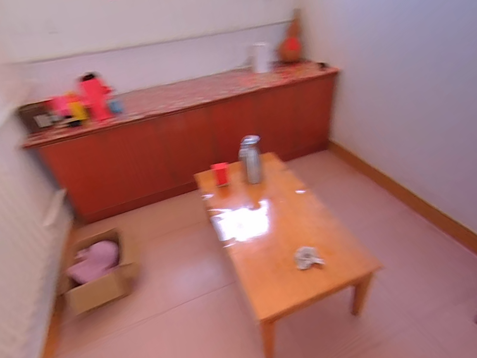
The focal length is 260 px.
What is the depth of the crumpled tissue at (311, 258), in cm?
119.3
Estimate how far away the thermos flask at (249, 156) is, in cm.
169.4
